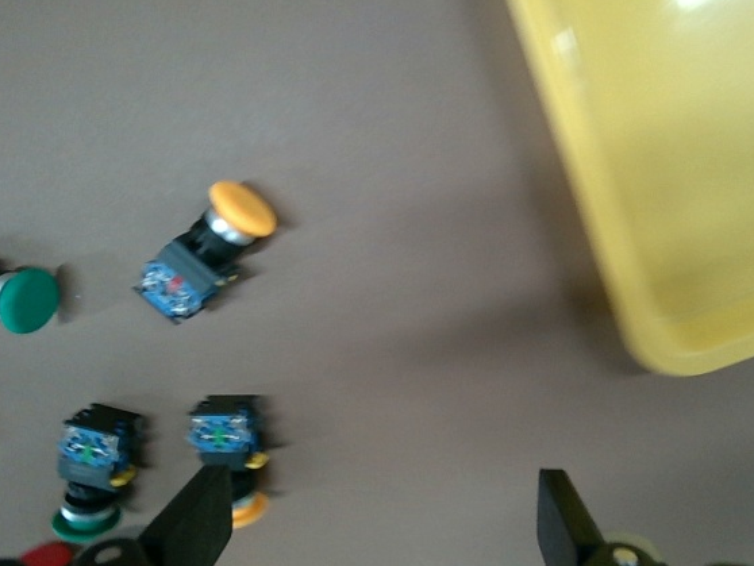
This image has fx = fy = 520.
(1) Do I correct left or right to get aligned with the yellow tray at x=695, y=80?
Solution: right
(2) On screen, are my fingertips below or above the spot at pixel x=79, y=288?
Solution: below
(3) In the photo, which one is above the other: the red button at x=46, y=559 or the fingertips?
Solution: the fingertips
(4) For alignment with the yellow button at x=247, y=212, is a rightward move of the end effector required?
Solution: no
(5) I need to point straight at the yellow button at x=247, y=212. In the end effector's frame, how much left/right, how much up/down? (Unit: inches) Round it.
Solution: left 3in; up 3in
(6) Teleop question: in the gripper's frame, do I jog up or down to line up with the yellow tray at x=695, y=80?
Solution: up
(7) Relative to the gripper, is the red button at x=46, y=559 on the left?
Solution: yes
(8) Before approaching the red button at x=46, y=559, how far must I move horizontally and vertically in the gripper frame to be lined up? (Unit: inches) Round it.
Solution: left 10in; down 6in
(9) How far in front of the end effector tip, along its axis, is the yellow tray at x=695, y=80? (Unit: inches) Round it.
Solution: 5in
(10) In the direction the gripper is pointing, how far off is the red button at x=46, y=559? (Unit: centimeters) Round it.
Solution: 18cm
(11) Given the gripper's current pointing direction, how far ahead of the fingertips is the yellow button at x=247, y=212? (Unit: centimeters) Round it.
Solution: 13cm
